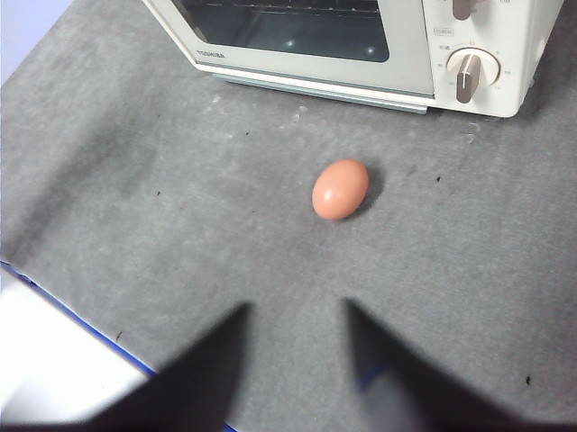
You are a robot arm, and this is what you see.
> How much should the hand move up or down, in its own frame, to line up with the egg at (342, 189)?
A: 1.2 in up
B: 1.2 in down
B: 1.2 in down
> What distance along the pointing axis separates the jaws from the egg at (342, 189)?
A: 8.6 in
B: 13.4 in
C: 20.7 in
A: 8.6 in
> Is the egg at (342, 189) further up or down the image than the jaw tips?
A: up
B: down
A: up
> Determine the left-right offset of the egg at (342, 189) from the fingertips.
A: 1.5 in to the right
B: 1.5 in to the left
A: 1.5 in to the right
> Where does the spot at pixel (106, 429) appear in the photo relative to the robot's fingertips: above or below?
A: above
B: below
B: below
